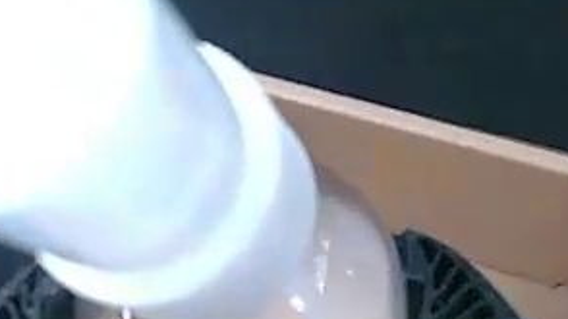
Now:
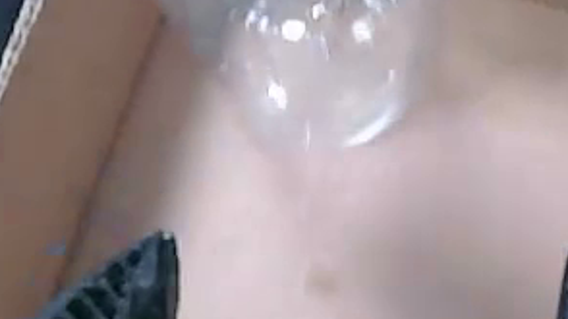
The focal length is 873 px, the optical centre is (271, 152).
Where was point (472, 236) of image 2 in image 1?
out of view
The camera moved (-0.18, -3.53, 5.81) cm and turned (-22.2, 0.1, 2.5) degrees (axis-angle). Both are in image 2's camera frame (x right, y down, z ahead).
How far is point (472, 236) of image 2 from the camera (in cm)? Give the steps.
Same point in image 1: out of view, so can't triangulate
Depth by eye ≈ 16.9 cm
